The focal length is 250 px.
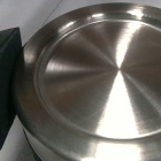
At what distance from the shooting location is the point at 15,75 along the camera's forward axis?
8.5 centimetres

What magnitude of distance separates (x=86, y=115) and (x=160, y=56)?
3.2cm

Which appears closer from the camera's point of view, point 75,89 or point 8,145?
point 75,89

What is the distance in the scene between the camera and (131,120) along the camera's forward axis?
71mm

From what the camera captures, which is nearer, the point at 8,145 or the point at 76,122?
the point at 76,122

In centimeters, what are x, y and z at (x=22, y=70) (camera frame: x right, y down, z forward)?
(-1.9, -0.3, 8.5)

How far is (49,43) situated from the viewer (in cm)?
8.9

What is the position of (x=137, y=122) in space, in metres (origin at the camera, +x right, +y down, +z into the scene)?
(0.016, 0.012, 0.070)

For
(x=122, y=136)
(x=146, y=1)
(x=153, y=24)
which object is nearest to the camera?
(x=122, y=136)

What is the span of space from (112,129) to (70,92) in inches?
0.69

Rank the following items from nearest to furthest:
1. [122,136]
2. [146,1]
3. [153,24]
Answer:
[122,136] < [153,24] < [146,1]

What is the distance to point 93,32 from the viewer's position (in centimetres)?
9.0

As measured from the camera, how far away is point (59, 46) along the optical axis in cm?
8.8

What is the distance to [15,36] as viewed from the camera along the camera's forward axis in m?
0.090

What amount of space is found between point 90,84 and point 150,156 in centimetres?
2.8

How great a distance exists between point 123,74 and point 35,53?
0.103 ft

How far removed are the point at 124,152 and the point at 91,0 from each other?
0.088 m

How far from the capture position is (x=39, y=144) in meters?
0.073

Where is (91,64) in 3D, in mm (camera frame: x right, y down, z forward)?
(4, -5, 83)

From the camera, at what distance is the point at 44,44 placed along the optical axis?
0.089 metres

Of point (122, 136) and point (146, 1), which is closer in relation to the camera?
point (122, 136)

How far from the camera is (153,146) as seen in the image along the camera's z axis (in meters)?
0.066
